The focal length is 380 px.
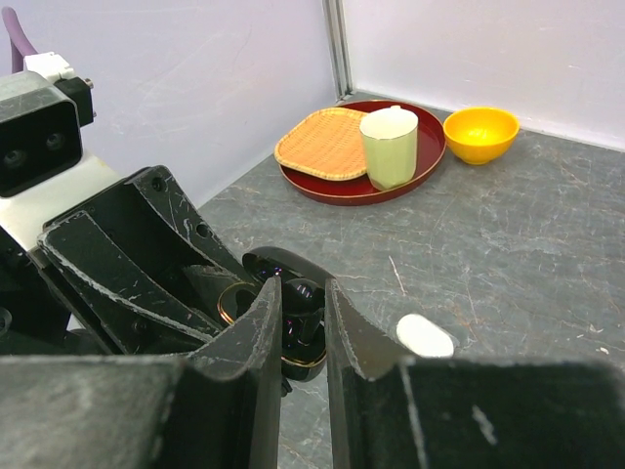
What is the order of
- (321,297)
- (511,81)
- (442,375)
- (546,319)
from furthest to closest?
1. (511,81)
2. (546,319)
3. (321,297)
4. (442,375)

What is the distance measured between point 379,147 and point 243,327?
47.9cm

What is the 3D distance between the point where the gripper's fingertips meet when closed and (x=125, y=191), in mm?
110

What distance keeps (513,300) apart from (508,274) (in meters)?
0.039

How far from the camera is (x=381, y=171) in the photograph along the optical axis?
57.2cm

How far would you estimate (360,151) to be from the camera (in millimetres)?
688

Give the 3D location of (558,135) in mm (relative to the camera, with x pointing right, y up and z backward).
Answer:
(422, 170, -645)

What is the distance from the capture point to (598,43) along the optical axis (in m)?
0.553

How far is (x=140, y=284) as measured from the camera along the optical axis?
0.562 feet

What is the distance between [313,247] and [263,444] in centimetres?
50.5

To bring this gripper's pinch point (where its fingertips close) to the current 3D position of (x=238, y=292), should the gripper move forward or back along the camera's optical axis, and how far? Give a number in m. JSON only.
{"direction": "forward", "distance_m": 0.025}

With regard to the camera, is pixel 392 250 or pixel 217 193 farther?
pixel 217 193

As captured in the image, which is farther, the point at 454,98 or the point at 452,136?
the point at 454,98

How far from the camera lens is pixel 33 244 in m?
0.172

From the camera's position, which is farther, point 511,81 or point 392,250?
point 511,81

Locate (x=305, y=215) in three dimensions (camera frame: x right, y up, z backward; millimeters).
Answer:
(-9, 32, -622)

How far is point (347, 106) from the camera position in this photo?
794 mm

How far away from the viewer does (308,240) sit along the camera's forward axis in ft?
1.909

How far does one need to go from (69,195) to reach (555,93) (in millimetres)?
724

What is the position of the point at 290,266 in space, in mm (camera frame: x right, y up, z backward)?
(-9, -14, -167)

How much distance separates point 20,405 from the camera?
0.032m

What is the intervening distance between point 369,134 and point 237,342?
493 millimetres

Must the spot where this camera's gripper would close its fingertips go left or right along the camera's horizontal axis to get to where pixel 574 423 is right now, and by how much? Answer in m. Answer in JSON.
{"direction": "right", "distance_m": 0.023}

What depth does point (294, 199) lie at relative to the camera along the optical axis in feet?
2.150

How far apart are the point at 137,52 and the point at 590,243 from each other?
0.698m

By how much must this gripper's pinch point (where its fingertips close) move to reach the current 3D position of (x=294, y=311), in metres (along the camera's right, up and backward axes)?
(-0.005, -0.010, -0.004)

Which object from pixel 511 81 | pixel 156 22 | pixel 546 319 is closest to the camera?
pixel 546 319
